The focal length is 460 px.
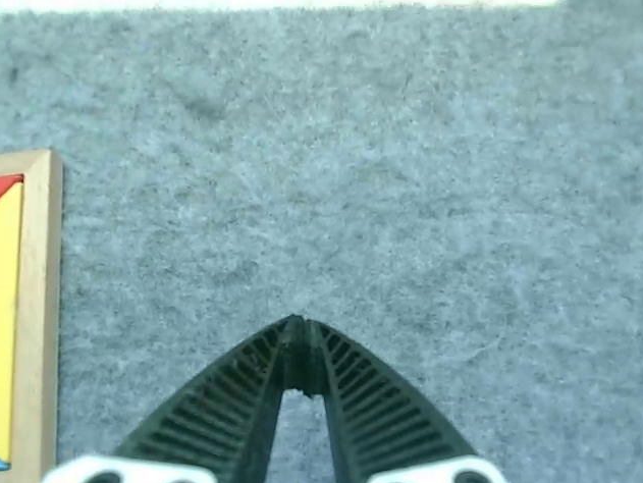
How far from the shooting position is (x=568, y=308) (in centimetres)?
15.7

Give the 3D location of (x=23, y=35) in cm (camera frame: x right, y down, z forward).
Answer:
(-12.6, -8.8, 19.8)

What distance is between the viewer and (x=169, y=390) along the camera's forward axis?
0.510ft

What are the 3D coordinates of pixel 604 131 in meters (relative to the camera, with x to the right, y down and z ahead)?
(0.111, -0.043, 0.178)

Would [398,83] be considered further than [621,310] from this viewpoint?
Yes

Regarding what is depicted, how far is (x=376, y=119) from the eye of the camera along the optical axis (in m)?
0.182

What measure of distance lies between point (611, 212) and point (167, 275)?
164mm

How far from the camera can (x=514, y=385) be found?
0.151m

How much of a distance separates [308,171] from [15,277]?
107mm

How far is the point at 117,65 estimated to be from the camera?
7.56 inches

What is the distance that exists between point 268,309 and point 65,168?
97 millimetres

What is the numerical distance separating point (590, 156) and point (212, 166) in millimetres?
146

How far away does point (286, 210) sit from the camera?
0.564 feet

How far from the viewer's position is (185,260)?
0.167 meters

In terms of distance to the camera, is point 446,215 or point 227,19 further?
point 227,19

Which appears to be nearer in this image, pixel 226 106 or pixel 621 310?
pixel 621 310

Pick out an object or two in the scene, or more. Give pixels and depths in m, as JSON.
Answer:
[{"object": "carpet", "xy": [404, 151], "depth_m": 0.178}]

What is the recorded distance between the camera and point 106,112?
0.610 ft
